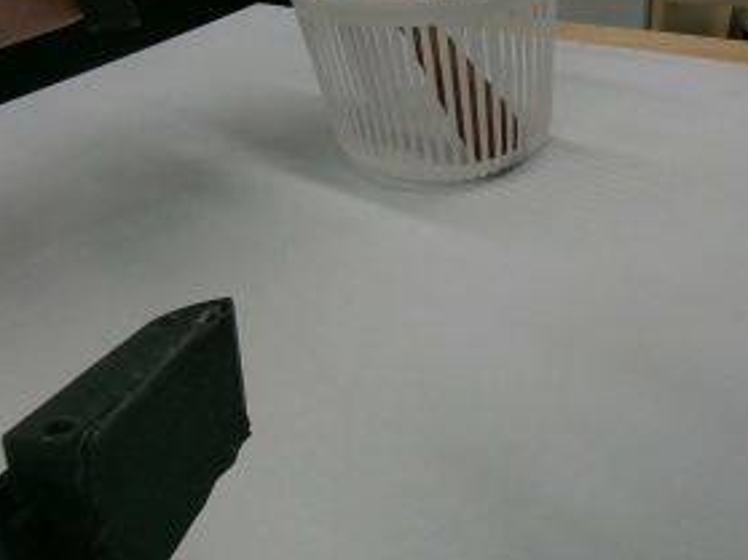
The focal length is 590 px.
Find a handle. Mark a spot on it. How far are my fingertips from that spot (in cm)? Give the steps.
Where the fingertips would meet: at (500, 317), depth ≈ 11.2 cm
Handle: at (457, 89), depth ≈ 26.9 cm
Forward = object depth − fingertip depth = 26.9 − 11.2 = 15.7 cm
Right of the fingertips ≈ -0.8 cm
Down from the fingertips ≈ -9.6 cm
Total distance = √(forward² + right² + down²) = √(15.7² + (-0.8)² + (-9.6)²) = 18.4 cm
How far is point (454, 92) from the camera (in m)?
0.269
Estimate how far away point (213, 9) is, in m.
0.810
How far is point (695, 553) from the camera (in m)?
0.150
